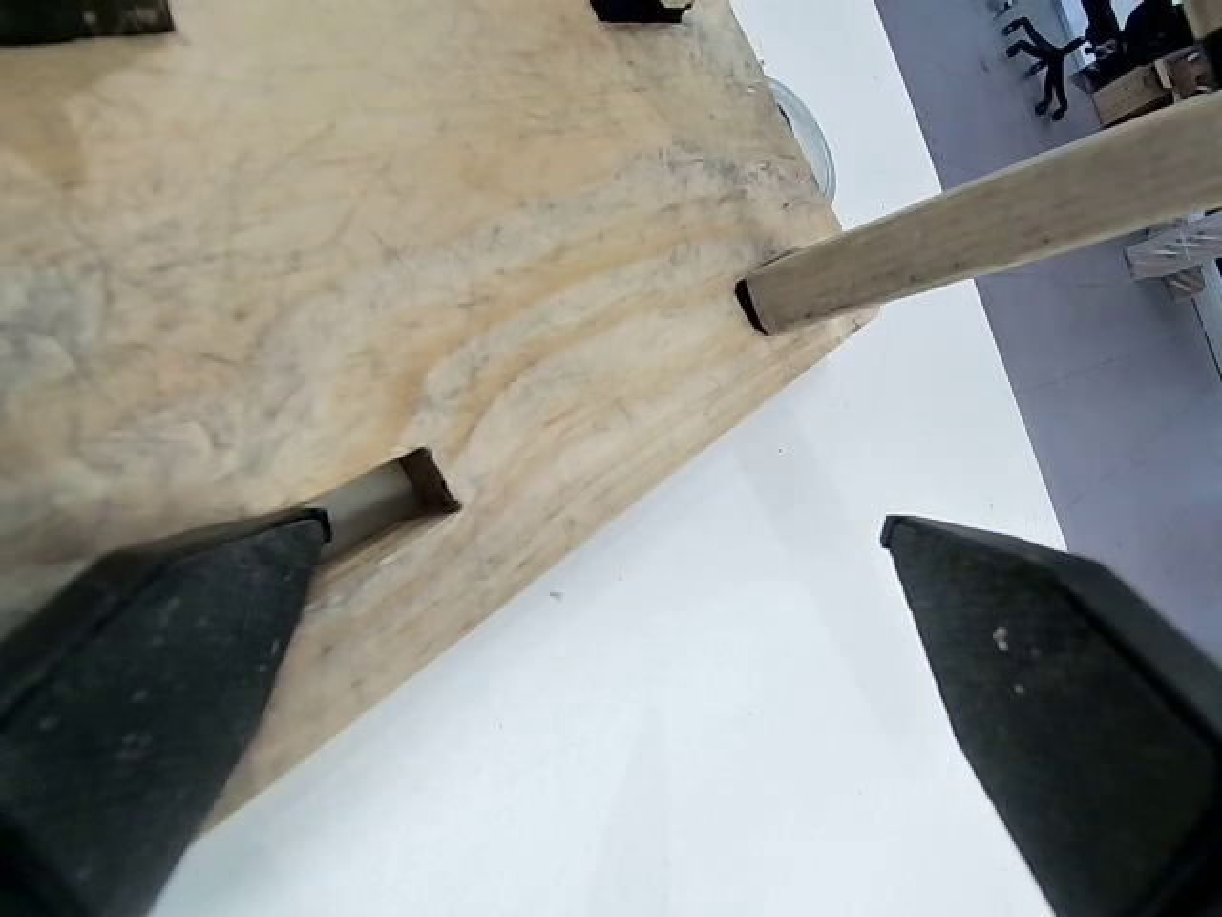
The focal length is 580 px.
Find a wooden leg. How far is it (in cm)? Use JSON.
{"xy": [1135, 176], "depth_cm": 9.9}
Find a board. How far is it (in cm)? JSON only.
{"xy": [329, 237], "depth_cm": 9.4}
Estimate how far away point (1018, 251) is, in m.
0.115
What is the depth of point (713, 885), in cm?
13.3
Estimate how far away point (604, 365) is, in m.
0.124
